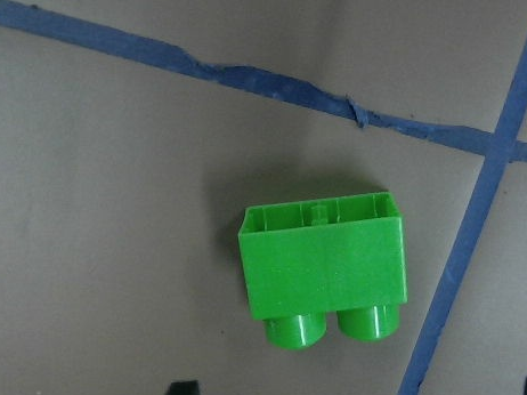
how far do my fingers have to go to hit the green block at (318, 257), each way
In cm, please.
1 cm left, 3 cm up and 4 cm forward in the gripper frame.
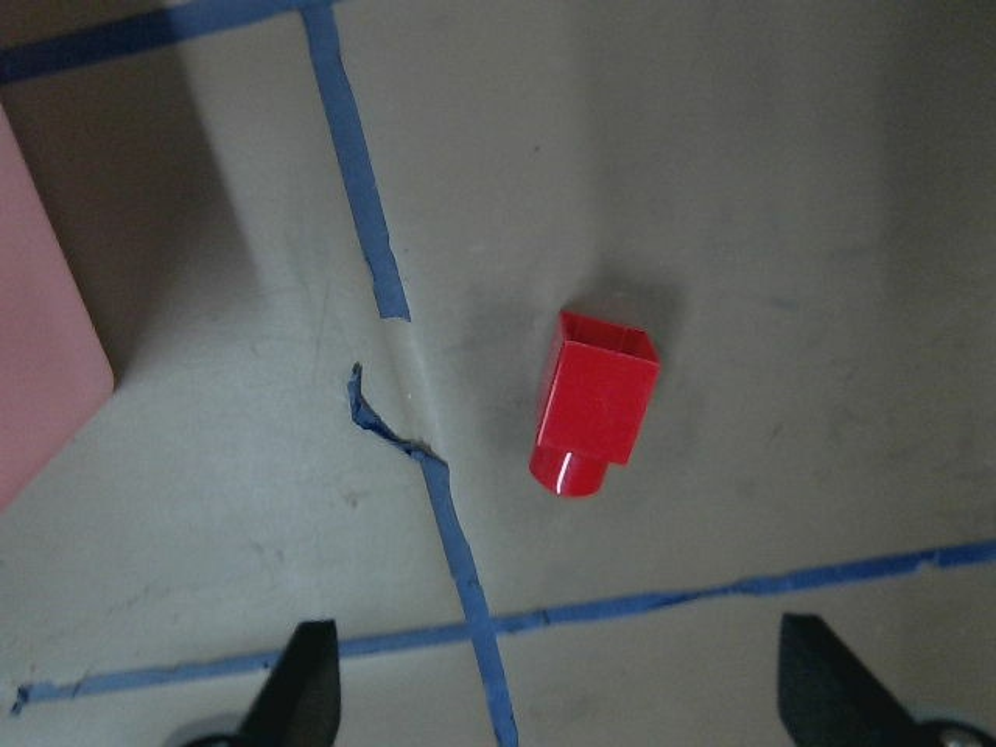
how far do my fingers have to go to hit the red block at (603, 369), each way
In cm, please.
2 cm right, 5 cm up and 7 cm forward in the gripper frame.
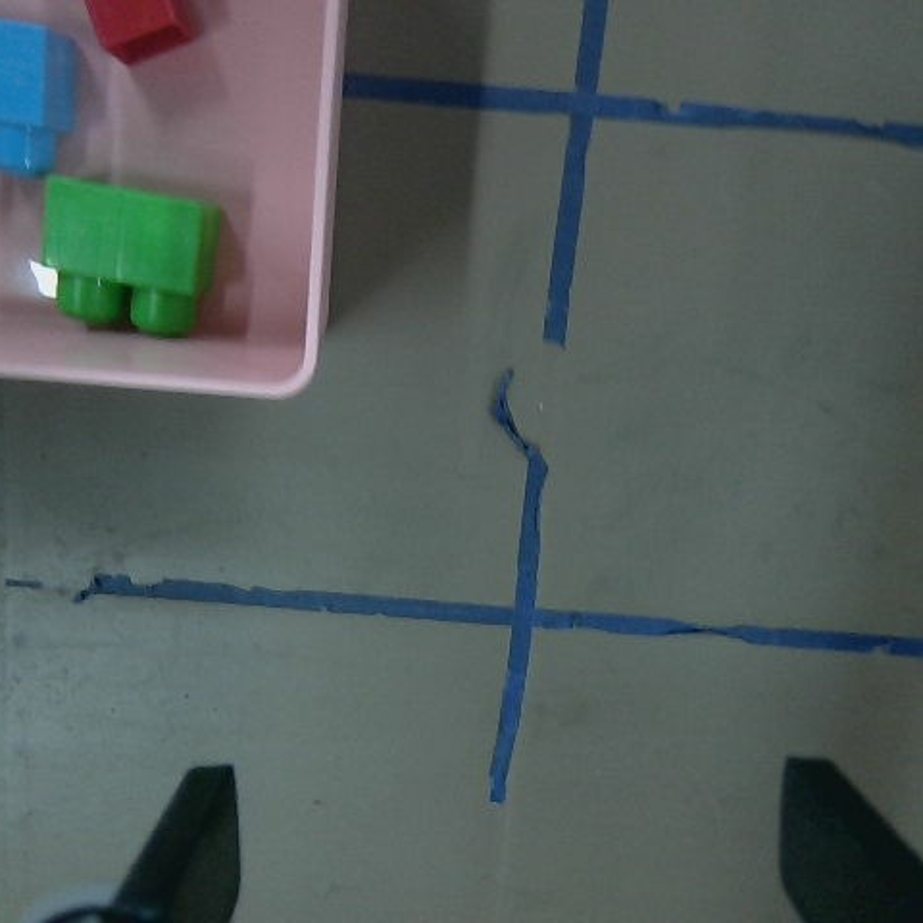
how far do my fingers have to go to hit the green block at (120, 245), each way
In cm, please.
14 cm left, 12 cm up and 22 cm forward in the gripper frame.
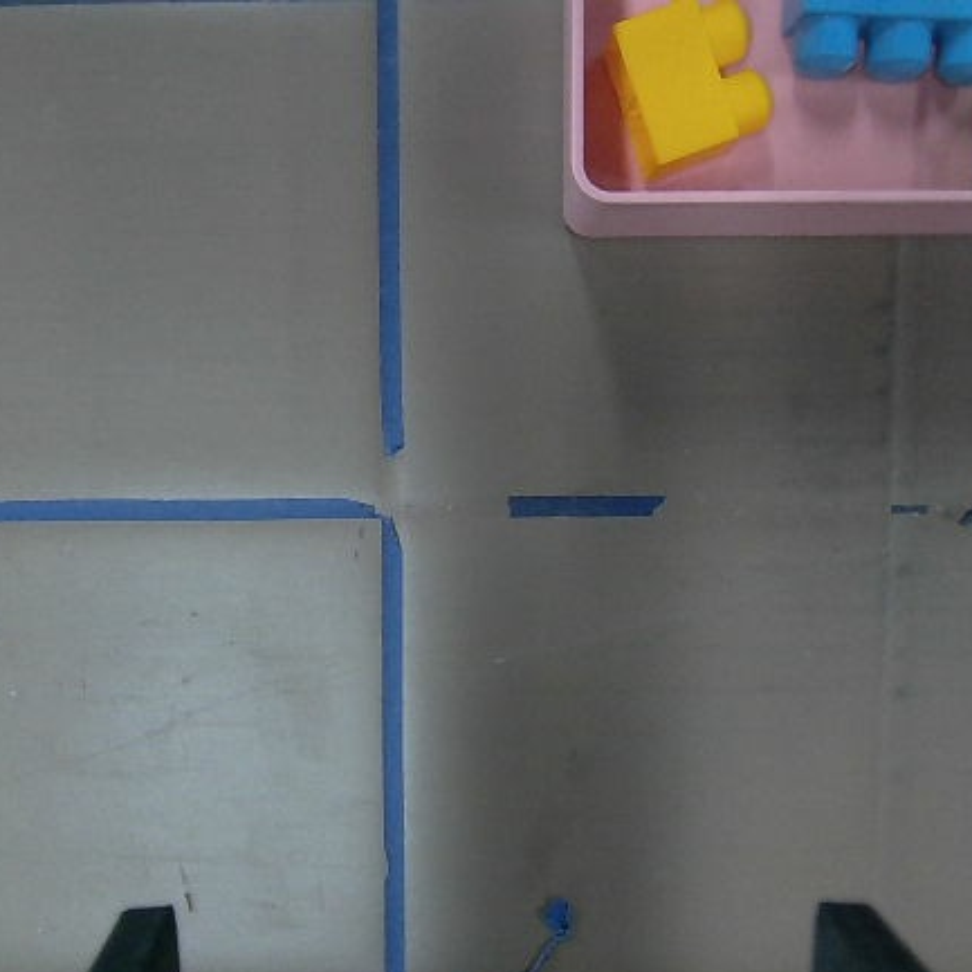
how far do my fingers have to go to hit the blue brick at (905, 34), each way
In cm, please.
19 cm right, 24 cm up and 32 cm forward in the gripper frame.
